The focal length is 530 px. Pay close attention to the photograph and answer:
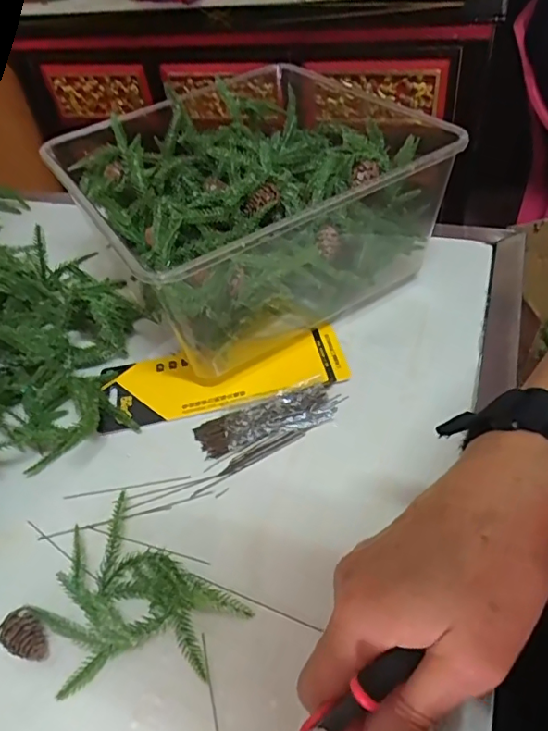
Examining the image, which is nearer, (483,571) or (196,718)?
(483,571)

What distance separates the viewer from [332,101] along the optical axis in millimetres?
920

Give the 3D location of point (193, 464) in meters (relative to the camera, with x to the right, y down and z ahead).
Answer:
(-0.064, 0.078, 0.422)

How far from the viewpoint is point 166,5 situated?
2.849ft

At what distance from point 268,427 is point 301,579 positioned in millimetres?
122

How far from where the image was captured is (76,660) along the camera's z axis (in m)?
0.332

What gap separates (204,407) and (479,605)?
305 mm

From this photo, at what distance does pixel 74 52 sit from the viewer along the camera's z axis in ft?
3.314

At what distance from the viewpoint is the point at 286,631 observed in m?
0.329

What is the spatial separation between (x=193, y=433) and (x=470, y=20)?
29.16 inches

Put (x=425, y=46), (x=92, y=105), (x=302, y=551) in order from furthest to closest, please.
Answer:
(x=92, y=105), (x=425, y=46), (x=302, y=551)

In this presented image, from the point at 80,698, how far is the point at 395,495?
0.783 ft

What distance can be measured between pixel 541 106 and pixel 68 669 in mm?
1337

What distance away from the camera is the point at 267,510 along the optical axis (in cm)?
39.0

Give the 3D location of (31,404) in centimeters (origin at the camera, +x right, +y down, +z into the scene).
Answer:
(-21.3, 3.4, 46.5)

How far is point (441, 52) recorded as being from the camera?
83.2 centimetres

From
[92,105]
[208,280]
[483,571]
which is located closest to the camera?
[483,571]

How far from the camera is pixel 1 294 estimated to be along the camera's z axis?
518mm

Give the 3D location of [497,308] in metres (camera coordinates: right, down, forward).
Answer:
(0.213, -0.054, 0.506)

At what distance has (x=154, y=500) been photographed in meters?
0.403

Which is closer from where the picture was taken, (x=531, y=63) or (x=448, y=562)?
(x=448, y=562)

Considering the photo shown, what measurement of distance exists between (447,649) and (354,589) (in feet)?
0.131

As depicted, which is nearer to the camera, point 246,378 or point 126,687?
point 126,687
